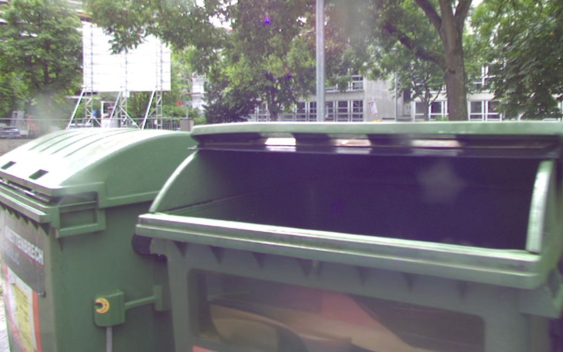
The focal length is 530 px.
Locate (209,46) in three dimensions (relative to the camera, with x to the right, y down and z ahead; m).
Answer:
(-1.87, -3.28, 13.81)

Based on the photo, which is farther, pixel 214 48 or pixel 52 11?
pixel 52 11

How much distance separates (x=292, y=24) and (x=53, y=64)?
26.7 m

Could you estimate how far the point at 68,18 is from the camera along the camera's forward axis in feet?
109

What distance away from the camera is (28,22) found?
32.2 meters

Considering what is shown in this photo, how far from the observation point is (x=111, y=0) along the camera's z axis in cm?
927

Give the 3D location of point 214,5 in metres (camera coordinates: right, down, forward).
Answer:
(-1.20, -2.95, 9.33)

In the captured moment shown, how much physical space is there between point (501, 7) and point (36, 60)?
89.3 feet

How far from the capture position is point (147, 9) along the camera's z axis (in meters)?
9.93

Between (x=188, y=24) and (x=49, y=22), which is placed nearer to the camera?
(x=188, y=24)

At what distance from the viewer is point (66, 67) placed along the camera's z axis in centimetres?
3333

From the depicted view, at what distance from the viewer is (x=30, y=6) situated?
1363 inches

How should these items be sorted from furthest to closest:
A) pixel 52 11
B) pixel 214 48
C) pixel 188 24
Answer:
1. pixel 52 11
2. pixel 214 48
3. pixel 188 24

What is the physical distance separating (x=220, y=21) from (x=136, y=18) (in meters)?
3.10

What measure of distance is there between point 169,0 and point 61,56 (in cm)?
2766

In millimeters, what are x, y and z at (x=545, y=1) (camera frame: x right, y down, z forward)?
(8423, -5378, 16245)

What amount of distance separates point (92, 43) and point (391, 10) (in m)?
19.9

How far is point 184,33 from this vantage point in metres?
11.0

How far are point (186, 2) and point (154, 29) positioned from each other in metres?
0.96

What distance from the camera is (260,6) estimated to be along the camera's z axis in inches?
385

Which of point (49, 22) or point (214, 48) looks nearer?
point (214, 48)

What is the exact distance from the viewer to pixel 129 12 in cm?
912

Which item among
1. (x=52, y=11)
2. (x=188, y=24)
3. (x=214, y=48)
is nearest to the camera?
(x=188, y=24)
